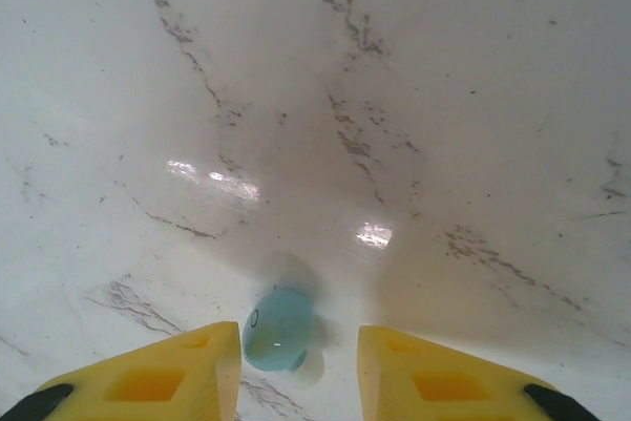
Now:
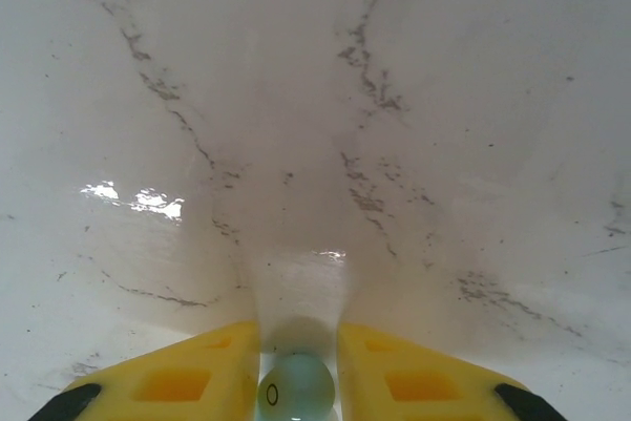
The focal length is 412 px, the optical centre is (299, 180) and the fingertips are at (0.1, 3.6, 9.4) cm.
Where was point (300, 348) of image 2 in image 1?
[292, 285]
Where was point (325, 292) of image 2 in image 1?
[318, 234]
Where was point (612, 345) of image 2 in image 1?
[618, 325]
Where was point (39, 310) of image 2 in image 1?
[86, 229]
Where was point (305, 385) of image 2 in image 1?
[289, 318]
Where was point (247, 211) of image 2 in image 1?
[248, 149]
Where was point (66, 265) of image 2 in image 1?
[106, 189]
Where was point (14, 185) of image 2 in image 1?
[68, 116]
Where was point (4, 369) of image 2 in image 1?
[61, 279]
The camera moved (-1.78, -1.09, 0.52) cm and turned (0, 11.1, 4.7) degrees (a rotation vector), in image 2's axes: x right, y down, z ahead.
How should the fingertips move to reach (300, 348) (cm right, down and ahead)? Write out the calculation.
In image 1: (292, 285)
Lens distortion: small
Corrected for the turn = (292, 285) rotated by (0, -11.1, -4.7) degrees = (220, 291)
Parallax in x = 220 − 300 = -80 px
Pixels from centre = 220 − 299 = -79 px
Depth = (focal length × move right − pixels from centre × move ahead) ÷ parallax = (412 × (-1.78) − (-79) × 0.52) ÷ (-80) = (-733.36 − (-41.08)) ÷ (-80) = -692.28 ÷ (-80) = 8.7 cm
Right of the camera = (x − centre x) × depth ÷ focal length = (300 − 299) × 8.7 ÷ 412 = 0.0 cm
Down from the camera = (y − centre y) × depth ÷ focal length = (348 − 180) × 8.7 ÷ 412 = 3.5 cm
Offset = (right, down, depth) − fingertips = (0.0, 3.5, 8.7) − (0.1, 3.6, 9.4) = (-0.1, -0.1, -0.7) cm
Between the fingers? yes
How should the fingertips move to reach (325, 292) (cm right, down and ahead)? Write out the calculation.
In image 1: (318, 234)
Lens distortion: small
Corrected for the turn = (318, 234) rotated by (0, -11.1, -4.7) degrees = (242, 236)
Parallax in x = 242 − 325 = -83 px
Pixels from centre = 242 − 299 = -57 px
Depth = (focal length × move right − pixels from centre × move ahead) ÷ parallax = (412 × (-1.78) − (-57) × 0.52) ÷ (-83) = (-733.36 − (-29.64)) ÷ (-83) = -703.72 ÷ (-83) = 8.5 cm
Right of the camera = (x − centre x) × depth ÷ focal length = (325 − 299) × 8.5 ÷ 412 = 0.5 cm
Down from the camera = (y − centre y) × depth ÷ focal length = (292 − 180) × 8.5 ÷ 412 = 2.3 cm
Offset = (right, down, depth) − fingertips = (0.5, 2.3, 8.5) − (0.1, 3.6, 9.4) = (0.4, -1.3, -0.9) cm
Between the fingers? maybe
